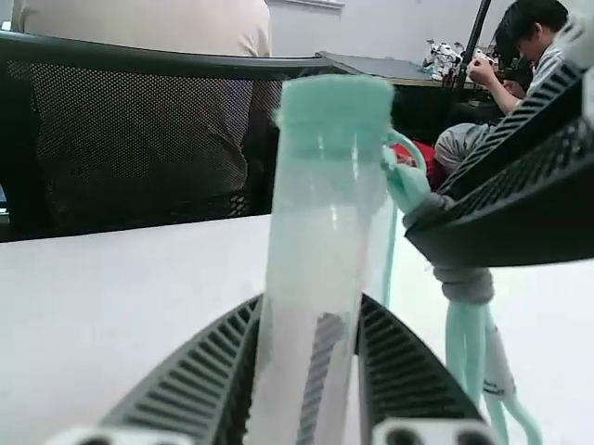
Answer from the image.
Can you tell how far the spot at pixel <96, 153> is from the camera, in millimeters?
655 mm from the camera.
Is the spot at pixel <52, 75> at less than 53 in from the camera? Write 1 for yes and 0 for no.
1
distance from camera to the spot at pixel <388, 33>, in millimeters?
I'd say 2564 mm.
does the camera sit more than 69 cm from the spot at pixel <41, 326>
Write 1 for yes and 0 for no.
0
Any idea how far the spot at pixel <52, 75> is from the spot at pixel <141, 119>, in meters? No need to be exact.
Around 0.13 m.
